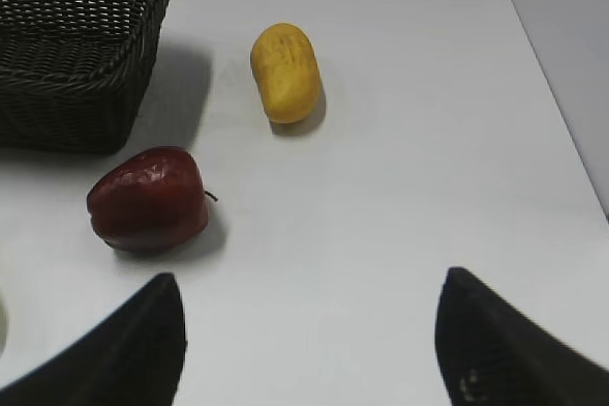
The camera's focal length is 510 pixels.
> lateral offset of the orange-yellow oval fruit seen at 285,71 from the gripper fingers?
1.8 centimetres to the left
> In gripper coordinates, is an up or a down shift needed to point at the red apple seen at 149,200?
down
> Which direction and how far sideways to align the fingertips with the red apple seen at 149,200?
10.5 centimetres to the left
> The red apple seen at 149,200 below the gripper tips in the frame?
no
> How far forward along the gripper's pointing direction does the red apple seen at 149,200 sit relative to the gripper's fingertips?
21.0 centimetres
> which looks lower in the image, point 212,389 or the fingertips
point 212,389
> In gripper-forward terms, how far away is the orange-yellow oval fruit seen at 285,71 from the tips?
35.1 centimetres
